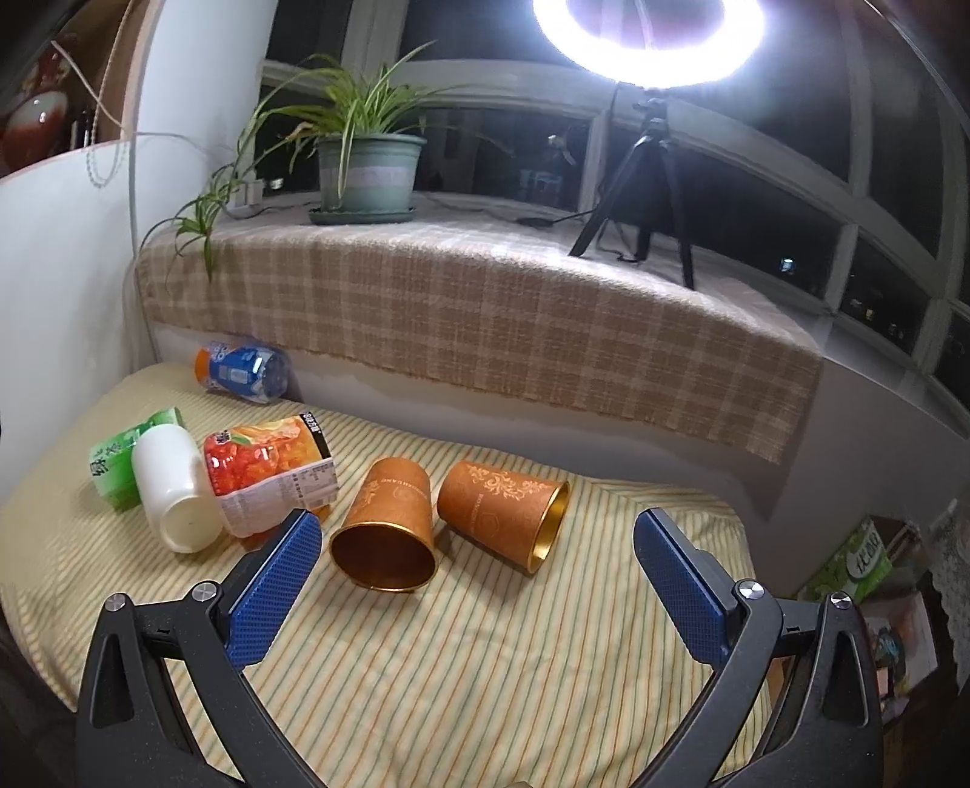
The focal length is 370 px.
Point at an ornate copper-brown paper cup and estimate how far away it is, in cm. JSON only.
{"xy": [510, 513], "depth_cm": 24.5}
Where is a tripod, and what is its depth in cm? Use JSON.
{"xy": [655, 132], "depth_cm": 26.9}
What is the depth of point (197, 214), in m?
0.302
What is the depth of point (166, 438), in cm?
23.0
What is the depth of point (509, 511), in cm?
24.5
